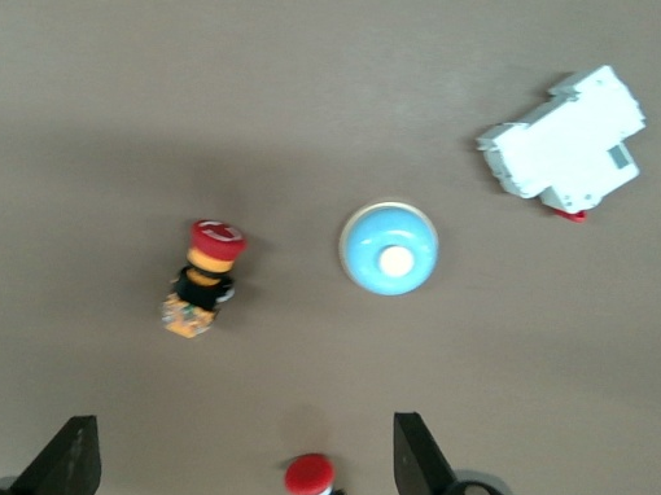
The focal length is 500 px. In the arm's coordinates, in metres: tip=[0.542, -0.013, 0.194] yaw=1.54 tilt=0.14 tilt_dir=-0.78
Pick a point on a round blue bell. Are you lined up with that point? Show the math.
Round blue bell: pixel (390, 249)
Where the gripper would land: (287, 264)
Gap right in the picture ≈ 0.067 m
Gap up in the picture ≈ 0.020 m
Picture right, in the arm's axes = (cos(yaw), sin(yaw)) = (cos(1.54), sin(1.54)) = (0.031, 1.000)
Picture up, in the arm's axes = (-sin(yaw), cos(yaw)) = (-1.000, 0.031)
Move = gap right × picture right + gap up × picture up = 0.067 × (0.031, 1.000) + 0.020 × (-1.000, 0.031) = (-0.018, 0.068) m
Target = tip + move = (0.542, -0.013) + (-0.018, 0.068) = (0.524, 0.055) m
Distance to move = √((-0.018)² + 0.068²) = 0.070 m
Lined up (within 0.02 m)? 0.070 ≥ 0.02, so no
